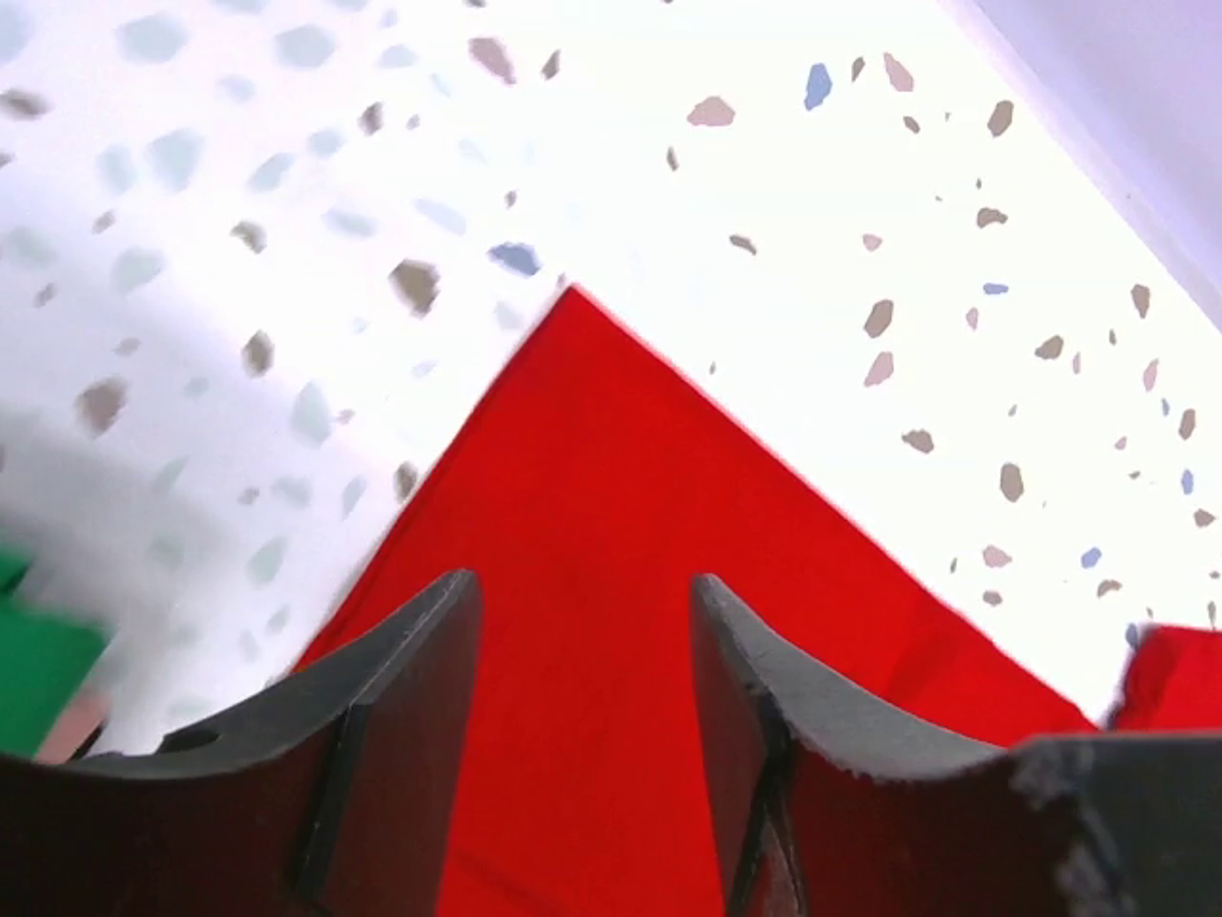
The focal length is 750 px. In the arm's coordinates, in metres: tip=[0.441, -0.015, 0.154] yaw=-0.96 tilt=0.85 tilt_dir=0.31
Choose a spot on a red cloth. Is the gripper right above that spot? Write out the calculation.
Red cloth: at (596, 486)
Spot straight below the gripper: (476, 513)
Gap right in the picture ≈ 0.047 m
Gap up in the picture ≈ 0.010 m
Picture right, in the arm's axes = (cos(yaw), sin(yaw)) = (cos(-0.96), sin(-0.96)) = (0.574, -0.819)
Picture up, in the arm's axes = (-sin(yaw), cos(yaw)) = (0.819, 0.574)
Move = gap right · picture right + gap up · picture up = 0.047 · (0.574, -0.819) + 0.010 · (0.819, 0.574) = (0.035, -0.033) m
Target = tip + move = (0.441, -0.015) + (0.035, -0.033) = (0.476, -0.048) m
Distance to move = √(0.035² + (-0.033)²) = 0.048 m
Lined up (within 0.02 m)? 0.048 ≥ 0.02, so no
